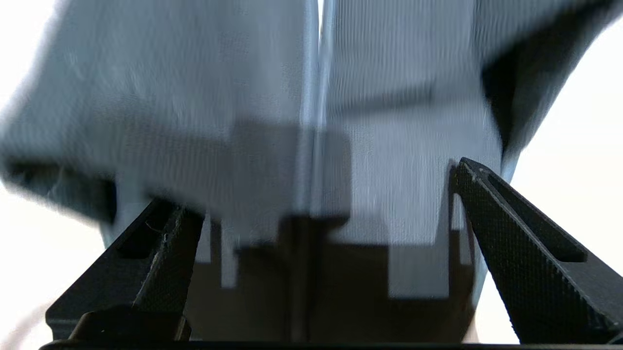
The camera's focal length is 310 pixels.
How far is pixel (24, 321) from me, looking through this camera? Report lengths in millimetres.
about 150 millimeters
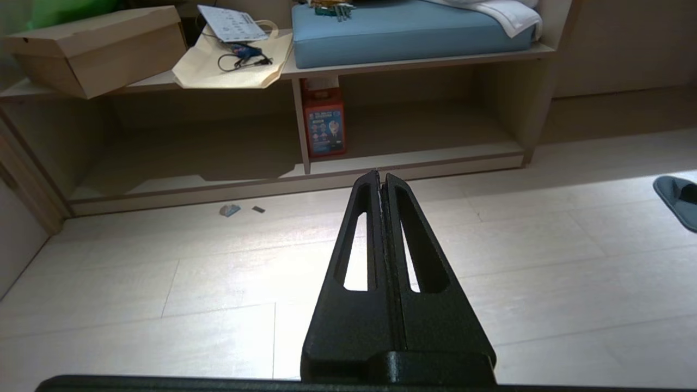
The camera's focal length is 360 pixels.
How far is pixel (54, 147) from me, looking through this camera? Report lengths in millimetres.
about 1085 millimeters
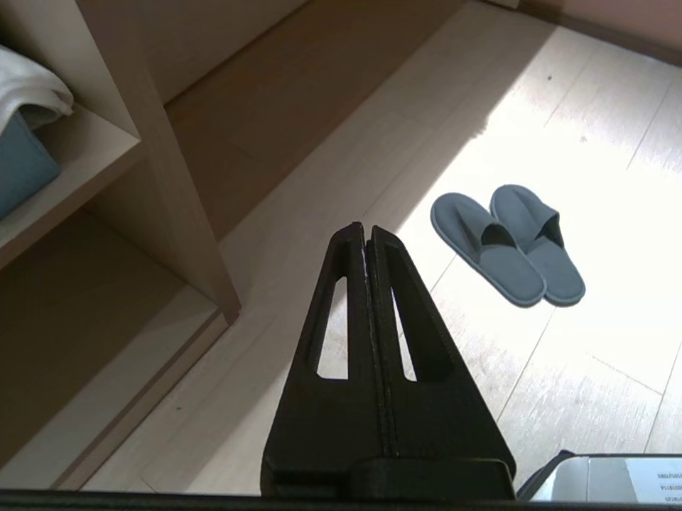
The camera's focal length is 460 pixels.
How far is the slippers at (508, 245) from me, looking through this camera? Report lengths in millimetres.
about 874 millimeters
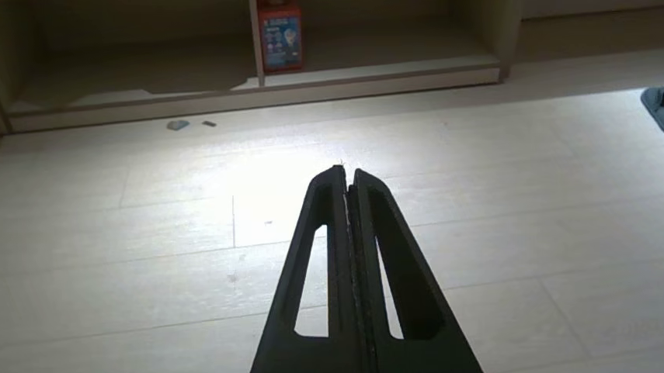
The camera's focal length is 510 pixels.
How far is pixel (428, 237) from me, looking through this camera? Report lengths in millimetres.
about 1118 millimeters
